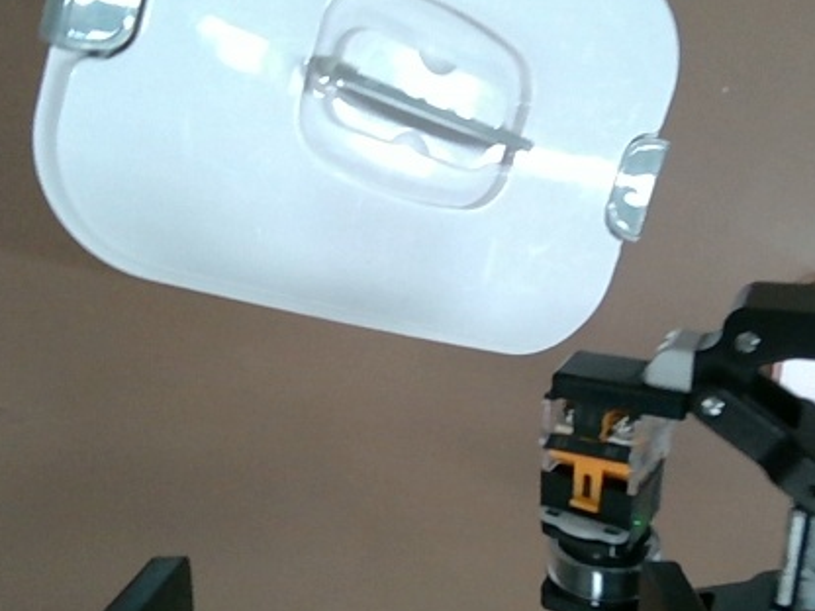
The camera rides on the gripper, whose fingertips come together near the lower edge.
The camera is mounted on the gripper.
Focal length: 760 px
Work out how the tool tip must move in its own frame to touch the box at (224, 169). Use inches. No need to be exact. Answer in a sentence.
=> Shift 4 inches to the left, 4 inches up and 7 inches forward.
